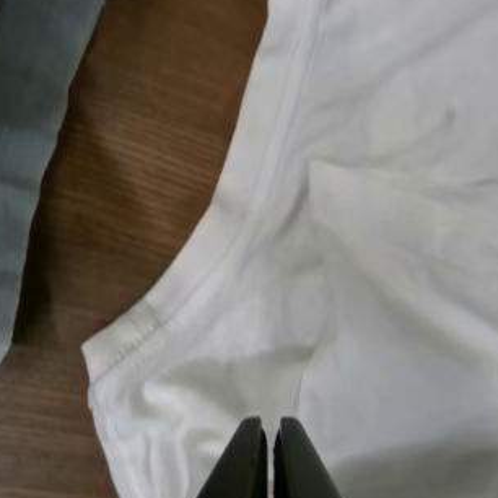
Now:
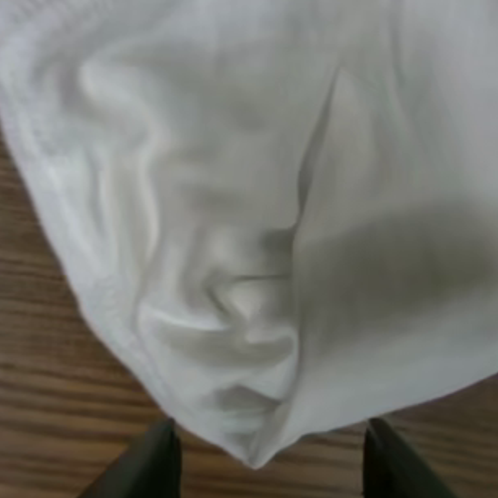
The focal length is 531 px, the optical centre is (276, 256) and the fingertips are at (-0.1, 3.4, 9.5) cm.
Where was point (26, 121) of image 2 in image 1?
[110, 421]
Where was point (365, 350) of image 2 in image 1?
out of view
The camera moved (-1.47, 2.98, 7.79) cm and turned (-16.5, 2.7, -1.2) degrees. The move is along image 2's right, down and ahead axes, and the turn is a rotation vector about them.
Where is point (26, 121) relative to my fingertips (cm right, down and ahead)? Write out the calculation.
In image 1: (110, 421)
Lens distortion: small
Without the rotation = (110, 421) rotated by (16.5, -2.7, 1.2) degrees = (88, 261)
Shift in y = 261 − 121 = 140 px
Pixels from centre = 261 − 256 = 5 px
Depth = (focal length × move down − pixels from centre × move ahead) ÷ shift = (531 × 2.98 − 5 × 7.79) ÷ 140 = (1582.38 − 38.95) ÷ 140 = 1543.43 ÷ 140 = 11.0 cm
Right of the camera = (x − centre x) × depth ÷ focal length = (26 − 276) × 11.0 ÷ 531 = -5.2 cm
Down from the camera = (y − centre y) × depth ÷ focal length = (121 − 256) × 11.0 ÷ 531 = -2.8 cm
From the fingertips = (right, down, depth) − fingertips = (-5.2, -2.8, 11.0) − (-0.1, 3.4, 9.5) = (-5.1, -6.2, 1.5) cm
Between the fingers? no
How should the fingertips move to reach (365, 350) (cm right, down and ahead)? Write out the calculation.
In image 1: out of view, so can't triangulate
Estimated depth ≈ 15.6 cm
Right of the camera = (x − centre x) × depth ÷ focal length = (365 − 276) × 15.6 ÷ 531 = 2.6 cm
Down from the camera = (y − centre y) × depth ÷ focal length = (350 − 256) × 15.6 ÷ 531 = 2.8 cm
From the fingertips = (right, down, depth) − fingertips = (2.6, 2.8, 15.6) − (-0.1, 3.4, 9.5) = (2.7, -0.6, 6.1) cm
Between the fingers? no
